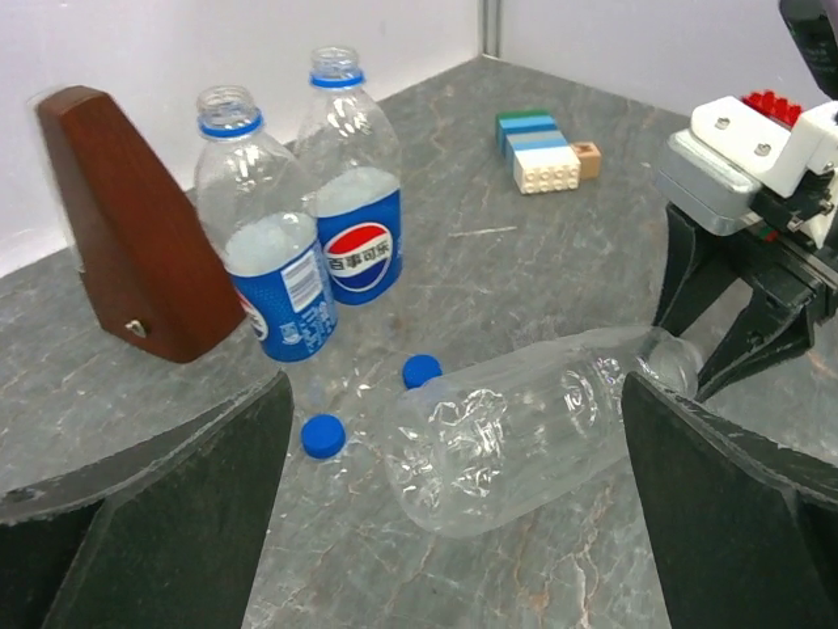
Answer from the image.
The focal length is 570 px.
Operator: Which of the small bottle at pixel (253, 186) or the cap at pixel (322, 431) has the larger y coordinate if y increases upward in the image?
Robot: the small bottle
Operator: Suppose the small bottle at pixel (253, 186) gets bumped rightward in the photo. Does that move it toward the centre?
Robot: yes
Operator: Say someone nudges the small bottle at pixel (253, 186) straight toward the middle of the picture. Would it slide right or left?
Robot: right
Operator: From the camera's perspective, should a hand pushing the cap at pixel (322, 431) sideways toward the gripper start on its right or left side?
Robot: left
